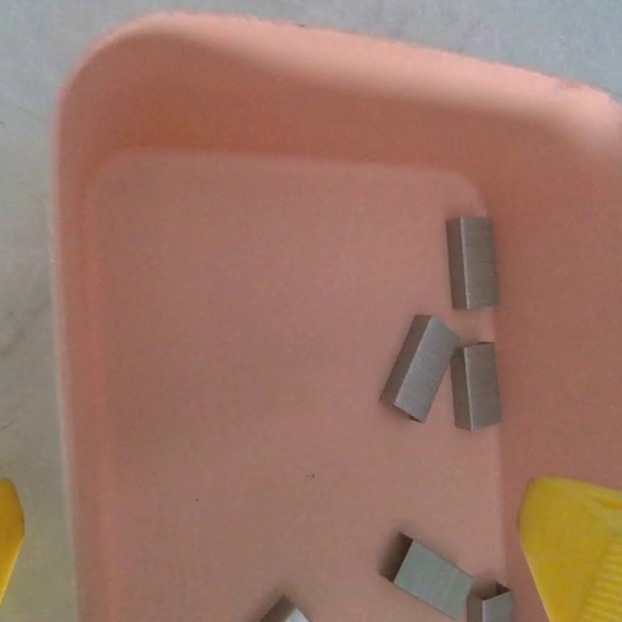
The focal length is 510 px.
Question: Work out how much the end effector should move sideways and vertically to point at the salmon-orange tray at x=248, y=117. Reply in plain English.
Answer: Move 0.2 inches to the left and 2.5 inches up.

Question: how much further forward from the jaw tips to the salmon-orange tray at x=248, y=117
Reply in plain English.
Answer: Looks like 1.6 inches.

